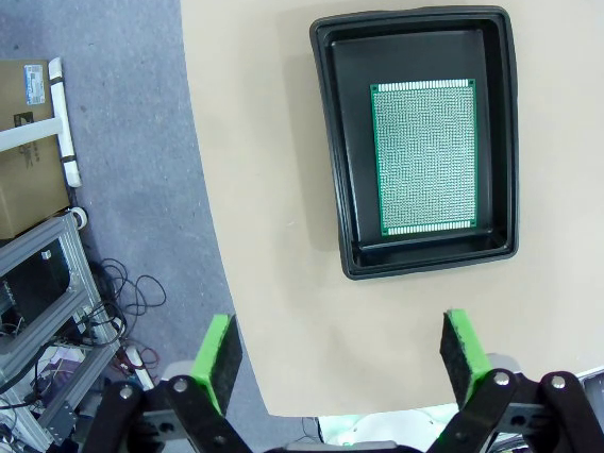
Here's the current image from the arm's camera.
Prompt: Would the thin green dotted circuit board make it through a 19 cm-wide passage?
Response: Yes

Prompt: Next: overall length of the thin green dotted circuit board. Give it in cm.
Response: 12.0

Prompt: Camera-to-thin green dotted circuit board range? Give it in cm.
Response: 27.9

